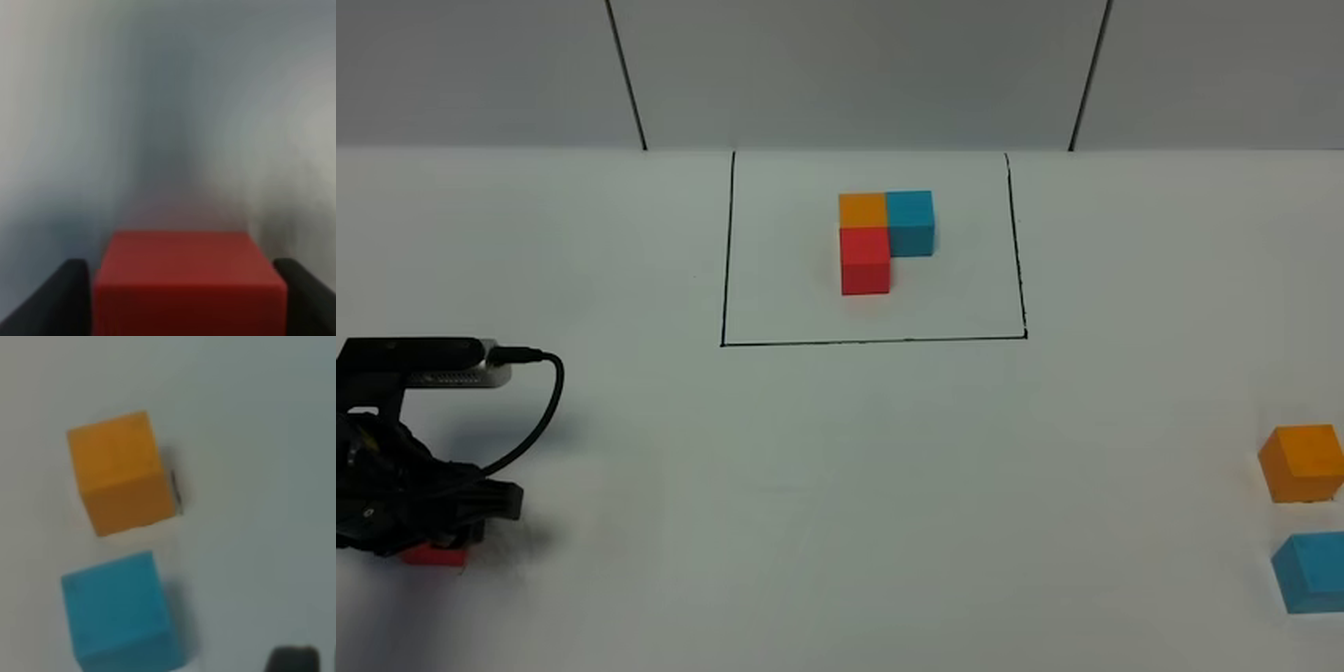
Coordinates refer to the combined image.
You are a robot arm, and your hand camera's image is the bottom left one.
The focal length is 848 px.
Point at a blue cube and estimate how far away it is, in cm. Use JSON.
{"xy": [120, 617], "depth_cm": 35.6}
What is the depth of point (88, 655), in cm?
34.8
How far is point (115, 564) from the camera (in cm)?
37.2
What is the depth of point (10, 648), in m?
0.392
